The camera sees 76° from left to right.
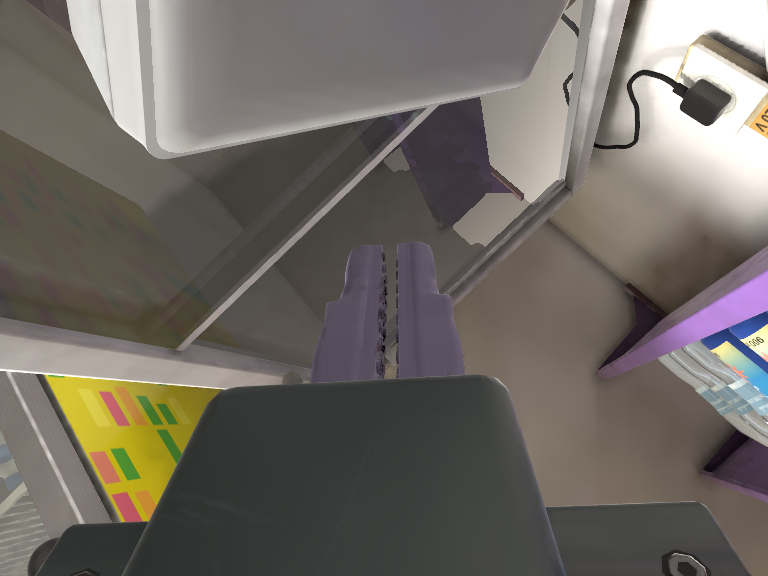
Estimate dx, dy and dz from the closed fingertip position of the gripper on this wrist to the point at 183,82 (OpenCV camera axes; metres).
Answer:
(-0.068, -0.059, -0.009)

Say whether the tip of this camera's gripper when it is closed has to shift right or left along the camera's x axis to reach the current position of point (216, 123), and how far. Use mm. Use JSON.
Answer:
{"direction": "left", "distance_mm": 64}

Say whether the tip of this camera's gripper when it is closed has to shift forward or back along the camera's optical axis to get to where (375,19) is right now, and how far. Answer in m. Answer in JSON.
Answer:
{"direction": "forward", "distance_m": 0.025}

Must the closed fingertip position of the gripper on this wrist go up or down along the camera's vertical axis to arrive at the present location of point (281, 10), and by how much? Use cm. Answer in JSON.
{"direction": "up", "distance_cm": 8.5}

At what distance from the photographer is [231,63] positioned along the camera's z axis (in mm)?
166

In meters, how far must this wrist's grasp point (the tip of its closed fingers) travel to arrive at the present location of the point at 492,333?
1.180

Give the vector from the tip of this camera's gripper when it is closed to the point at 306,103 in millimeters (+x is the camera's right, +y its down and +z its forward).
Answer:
(-34, -68, 33)

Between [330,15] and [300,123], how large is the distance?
4.5cm

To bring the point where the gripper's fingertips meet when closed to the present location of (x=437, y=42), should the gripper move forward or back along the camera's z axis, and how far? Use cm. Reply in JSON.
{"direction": "forward", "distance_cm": 5.9}

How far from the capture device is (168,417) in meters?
0.891

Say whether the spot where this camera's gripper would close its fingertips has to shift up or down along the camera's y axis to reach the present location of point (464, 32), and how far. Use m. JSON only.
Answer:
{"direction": "up", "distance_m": 0.114}

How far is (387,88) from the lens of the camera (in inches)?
8.96

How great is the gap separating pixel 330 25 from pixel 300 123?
0.041 metres

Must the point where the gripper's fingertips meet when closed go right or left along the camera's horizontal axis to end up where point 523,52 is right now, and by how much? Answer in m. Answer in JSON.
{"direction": "right", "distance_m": 0.077}

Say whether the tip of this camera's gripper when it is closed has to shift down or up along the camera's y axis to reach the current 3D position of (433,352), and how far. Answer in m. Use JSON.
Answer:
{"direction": "down", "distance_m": 0.022}

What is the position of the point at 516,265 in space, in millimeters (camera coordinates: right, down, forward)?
(358, -61, 1333)

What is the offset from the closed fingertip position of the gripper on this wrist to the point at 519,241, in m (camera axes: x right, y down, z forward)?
(0.240, -0.076, 0.717)

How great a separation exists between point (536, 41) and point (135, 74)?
222 mm

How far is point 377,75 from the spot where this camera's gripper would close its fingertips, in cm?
9.9

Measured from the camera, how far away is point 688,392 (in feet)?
3.782
